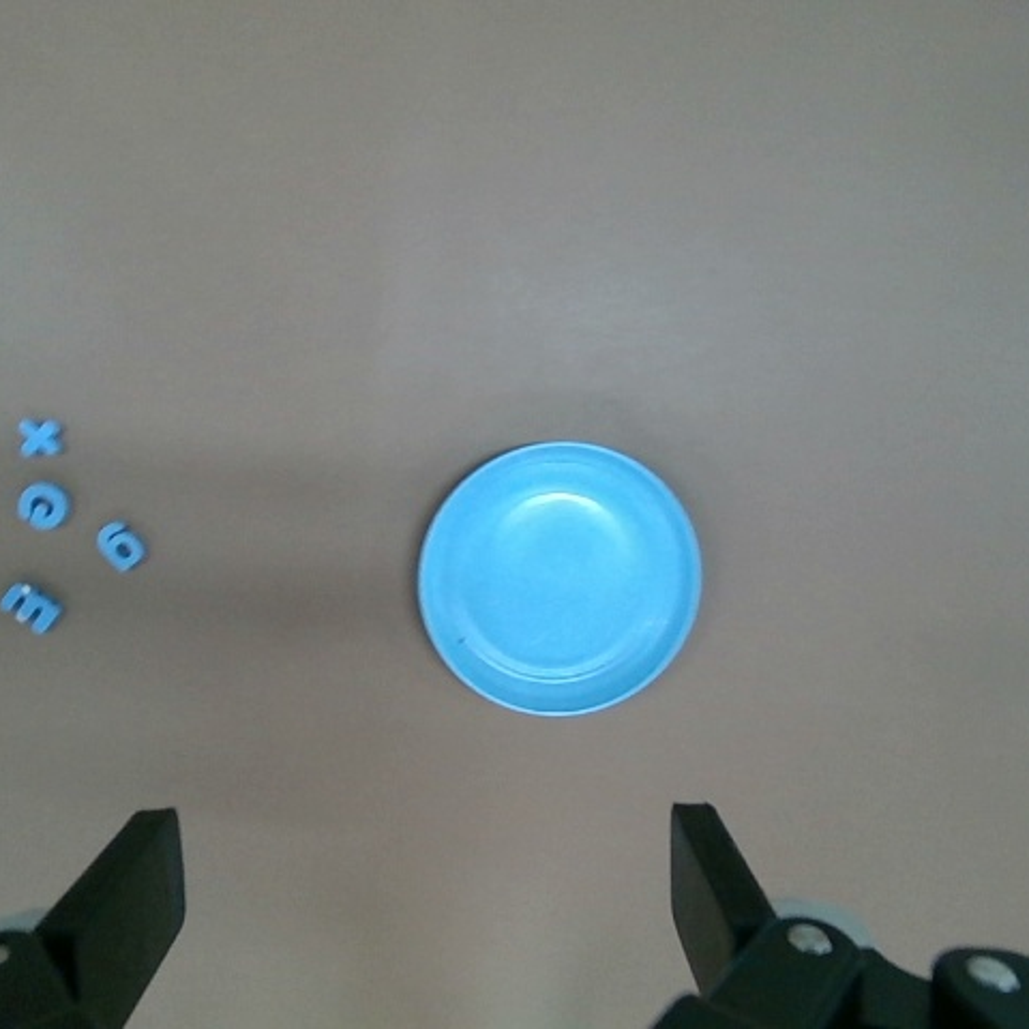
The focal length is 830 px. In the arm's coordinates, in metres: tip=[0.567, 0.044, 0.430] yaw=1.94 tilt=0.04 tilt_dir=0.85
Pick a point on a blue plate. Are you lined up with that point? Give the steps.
Blue plate: at (558, 562)
Where the gripper would land: (447, 513)
Offset right in the picture: about 0.080 m
Offset up in the picture: about -0.041 m
Picture right, in the arm's axes = (cos(yaw), sin(yaw)) = (cos(1.94), sin(1.94)) = (-0.361, 0.933)
Picture up, in the arm's axes = (-sin(yaw), cos(yaw)) = (-0.933, -0.361)
Move = offset right * picture right + offset up * picture up = 0.080 * (-0.361, 0.933) + (-0.041) * (-0.933, -0.361) = (0.009, 0.089) m
Target = tip + move = (0.567, 0.044) + (0.009, 0.089) = (0.576, 0.133) m
Length of the move = sqrt(0.009^2 + 0.089^2) = 0.089 m
Lined up (within 0.02 m)? 0.089 >= 0.02, so no
